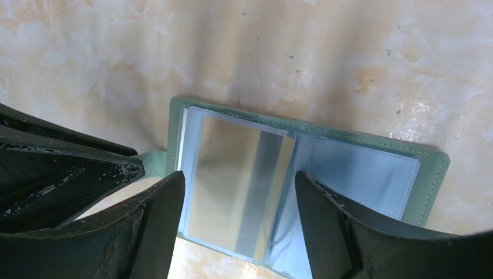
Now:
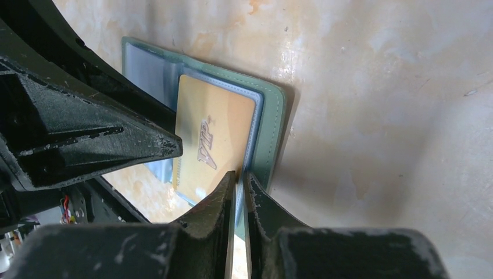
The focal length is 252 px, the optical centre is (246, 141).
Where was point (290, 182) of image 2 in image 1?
hidden
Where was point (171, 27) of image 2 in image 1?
[238, 86]
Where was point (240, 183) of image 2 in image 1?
hidden
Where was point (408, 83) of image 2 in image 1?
out of view
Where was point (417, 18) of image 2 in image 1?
out of view
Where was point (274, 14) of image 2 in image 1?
[386, 97]
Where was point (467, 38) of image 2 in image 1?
out of view
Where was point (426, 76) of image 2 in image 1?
out of view
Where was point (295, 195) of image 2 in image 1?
hidden
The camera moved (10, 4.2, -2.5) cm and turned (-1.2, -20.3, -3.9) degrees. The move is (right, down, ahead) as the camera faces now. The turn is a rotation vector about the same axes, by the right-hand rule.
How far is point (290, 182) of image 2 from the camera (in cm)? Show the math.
Match in image 1: hidden, so can't triangulate
Depth by eye: about 13.7 cm
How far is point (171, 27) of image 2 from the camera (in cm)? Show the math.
Match in image 1: (238, 86)
Lens distortion: small
Corrected for the turn = (238, 86) rotated by (1.2, 20.3, 3.9) degrees = (335, 80)
Parallax in x = 335 - 171 = 164 px
Pixels from centre = 335 - 246 = 89 px
Depth = (focal length * move right - pixels from centre * move ahead) / parallax = (252 * 10 - 89 * (-2.5)) / 164 = (2520 - (-222.5)) / 164 = 2742.5 / 164 = 16.7 cm
